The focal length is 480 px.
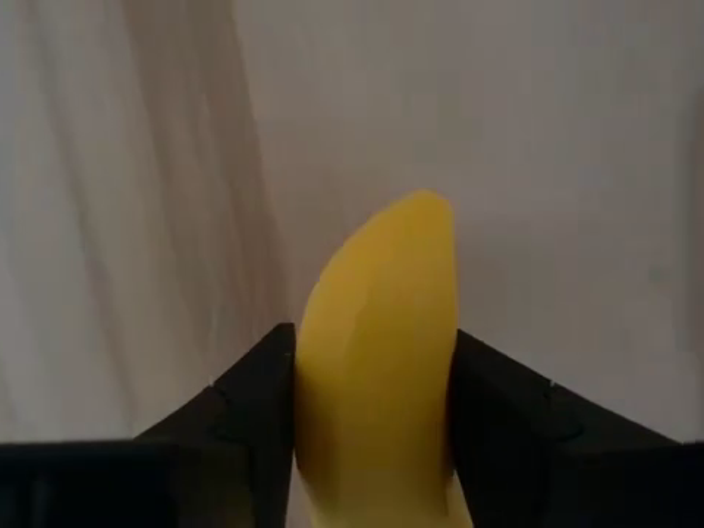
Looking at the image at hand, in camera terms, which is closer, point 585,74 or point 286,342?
point 286,342

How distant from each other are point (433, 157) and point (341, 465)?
81 mm

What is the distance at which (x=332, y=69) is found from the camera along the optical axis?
12.1cm

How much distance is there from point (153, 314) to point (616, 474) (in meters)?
0.117

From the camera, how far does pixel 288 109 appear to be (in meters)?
0.123

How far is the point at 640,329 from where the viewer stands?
0.455ft

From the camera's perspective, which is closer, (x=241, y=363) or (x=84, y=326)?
(x=241, y=363)

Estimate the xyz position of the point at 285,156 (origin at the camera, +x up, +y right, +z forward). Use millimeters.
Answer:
(28, -18, 125)

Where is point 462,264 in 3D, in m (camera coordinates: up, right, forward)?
(0.000, 0.030, 0.133)

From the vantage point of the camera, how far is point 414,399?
83 mm

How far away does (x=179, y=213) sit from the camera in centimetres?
12.6

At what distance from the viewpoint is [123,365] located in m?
0.133

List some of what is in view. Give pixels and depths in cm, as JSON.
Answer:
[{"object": "yellow banana", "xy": [376, 365], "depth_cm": 8.2}]

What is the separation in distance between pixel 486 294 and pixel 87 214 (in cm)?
11.2

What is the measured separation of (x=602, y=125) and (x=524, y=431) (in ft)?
0.311

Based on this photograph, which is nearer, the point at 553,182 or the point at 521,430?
the point at 521,430

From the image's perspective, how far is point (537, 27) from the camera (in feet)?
0.401

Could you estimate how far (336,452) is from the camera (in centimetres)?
8.2
